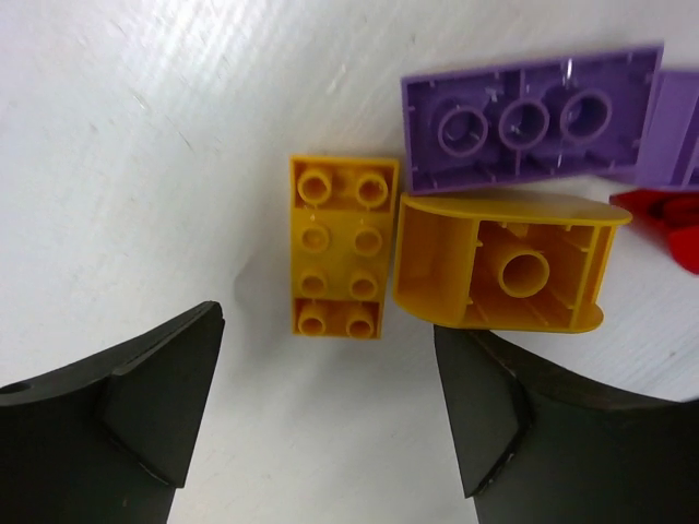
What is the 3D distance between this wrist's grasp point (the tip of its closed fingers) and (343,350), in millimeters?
34

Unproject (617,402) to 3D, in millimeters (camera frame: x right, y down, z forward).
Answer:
(43, 21, 66)

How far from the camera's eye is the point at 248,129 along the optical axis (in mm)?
136

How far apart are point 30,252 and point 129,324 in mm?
44

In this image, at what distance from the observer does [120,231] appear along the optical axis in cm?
15.4

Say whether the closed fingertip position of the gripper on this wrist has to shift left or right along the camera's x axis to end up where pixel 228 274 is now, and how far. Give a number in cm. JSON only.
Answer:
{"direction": "left", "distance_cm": 3.7}

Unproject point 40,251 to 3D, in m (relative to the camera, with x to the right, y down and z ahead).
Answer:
(-0.112, -0.005, 0.159)

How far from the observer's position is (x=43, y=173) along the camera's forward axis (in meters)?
0.14

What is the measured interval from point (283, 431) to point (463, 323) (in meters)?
0.12

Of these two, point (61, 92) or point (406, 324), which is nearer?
point (61, 92)

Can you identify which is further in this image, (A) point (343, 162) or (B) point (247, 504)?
(B) point (247, 504)

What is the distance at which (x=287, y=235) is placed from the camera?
0.15m

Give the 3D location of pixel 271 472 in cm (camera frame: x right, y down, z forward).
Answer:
(-3.5, 10.4, 21.5)

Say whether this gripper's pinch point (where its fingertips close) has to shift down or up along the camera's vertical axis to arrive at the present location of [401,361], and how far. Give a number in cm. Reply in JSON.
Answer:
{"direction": "down", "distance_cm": 2.3}

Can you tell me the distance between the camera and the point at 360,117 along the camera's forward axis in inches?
5.27

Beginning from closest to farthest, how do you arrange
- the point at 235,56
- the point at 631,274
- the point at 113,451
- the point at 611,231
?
1. the point at 113,451
2. the point at 611,231
3. the point at 235,56
4. the point at 631,274

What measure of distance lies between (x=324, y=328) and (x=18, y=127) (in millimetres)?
119

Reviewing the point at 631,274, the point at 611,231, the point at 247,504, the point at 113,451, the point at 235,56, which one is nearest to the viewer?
the point at 113,451

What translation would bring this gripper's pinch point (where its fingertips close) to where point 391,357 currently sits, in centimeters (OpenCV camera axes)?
(2.6, 2.1, 2.9)

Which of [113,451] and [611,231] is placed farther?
[611,231]

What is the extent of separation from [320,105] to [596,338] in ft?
0.46

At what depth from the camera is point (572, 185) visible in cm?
14.2

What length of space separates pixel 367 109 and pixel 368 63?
13 mm

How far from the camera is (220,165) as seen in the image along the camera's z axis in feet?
0.47

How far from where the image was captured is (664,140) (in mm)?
115

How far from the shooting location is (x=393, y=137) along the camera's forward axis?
5.37 inches

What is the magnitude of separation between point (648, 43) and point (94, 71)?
0.537ft
